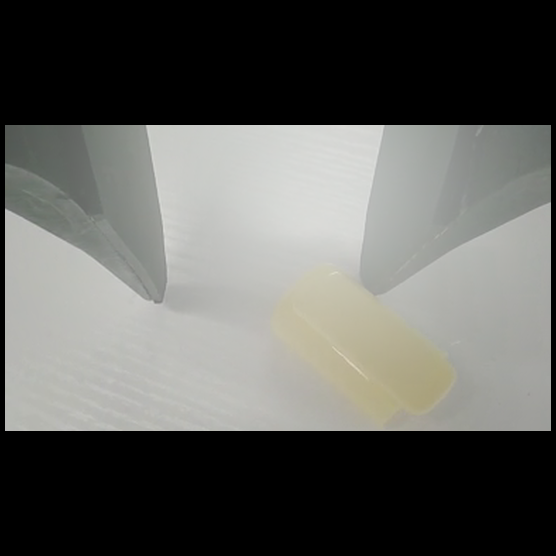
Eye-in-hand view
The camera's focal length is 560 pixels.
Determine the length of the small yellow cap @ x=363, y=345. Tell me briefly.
Around 45 millimetres, longest side.

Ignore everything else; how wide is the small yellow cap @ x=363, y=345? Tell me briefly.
I'd put it at 23 millimetres.

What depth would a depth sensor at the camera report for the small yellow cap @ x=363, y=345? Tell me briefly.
It's 135 millimetres away.

